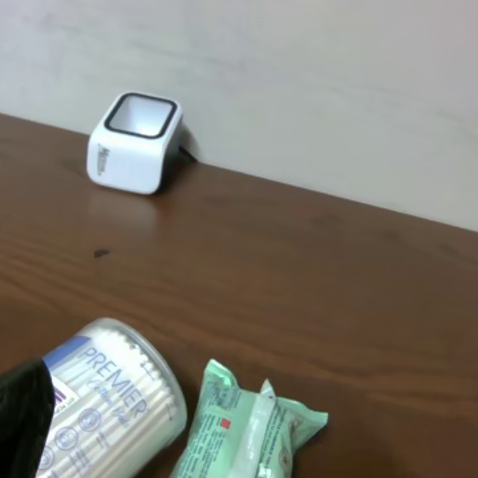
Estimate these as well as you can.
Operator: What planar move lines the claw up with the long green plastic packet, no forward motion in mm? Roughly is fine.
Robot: Left 5 millimetres and down 124 millimetres
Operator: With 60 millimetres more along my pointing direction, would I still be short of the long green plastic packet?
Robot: Yes
